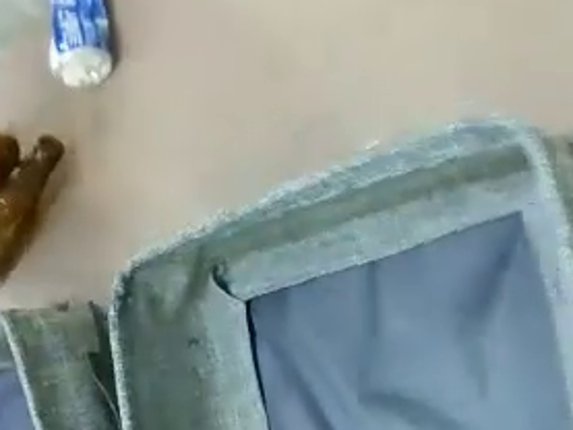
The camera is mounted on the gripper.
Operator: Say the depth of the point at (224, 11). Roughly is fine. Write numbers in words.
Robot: Fifty-four centimetres.
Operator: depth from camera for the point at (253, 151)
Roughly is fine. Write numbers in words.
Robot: Fifty-one centimetres.
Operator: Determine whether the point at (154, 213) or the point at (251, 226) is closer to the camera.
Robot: The point at (251, 226).
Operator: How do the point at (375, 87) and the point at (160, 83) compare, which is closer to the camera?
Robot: The point at (375, 87).
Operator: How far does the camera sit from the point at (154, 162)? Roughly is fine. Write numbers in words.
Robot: Fifty-eight centimetres.
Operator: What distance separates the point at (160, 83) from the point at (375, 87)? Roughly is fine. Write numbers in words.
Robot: Twenty-one centimetres.
